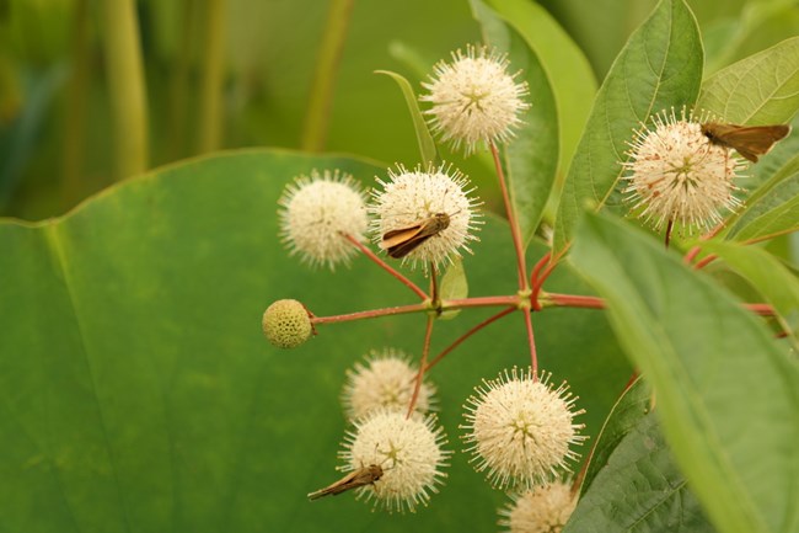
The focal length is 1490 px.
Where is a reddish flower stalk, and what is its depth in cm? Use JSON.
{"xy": [511, 220], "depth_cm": 44.3}
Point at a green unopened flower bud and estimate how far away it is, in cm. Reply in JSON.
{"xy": [287, 324], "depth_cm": 41.1}
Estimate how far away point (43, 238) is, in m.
0.52
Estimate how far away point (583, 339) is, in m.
0.49
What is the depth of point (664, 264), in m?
0.32
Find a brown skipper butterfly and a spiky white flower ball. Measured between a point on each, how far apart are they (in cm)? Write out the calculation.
Brown skipper butterfly: at (745, 137), depth ≈ 37.6 cm
Spiky white flower ball: at (521, 428), depth ≈ 39.5 cm
Offset across the image ≈ 9.4 cm
Depth offset = 39.5 - 37.6 = 1.9 cm
Straight-line distance = √(offset across the image² + depth offset²) = √(9.4² + 1.9²) = 9.6 cm
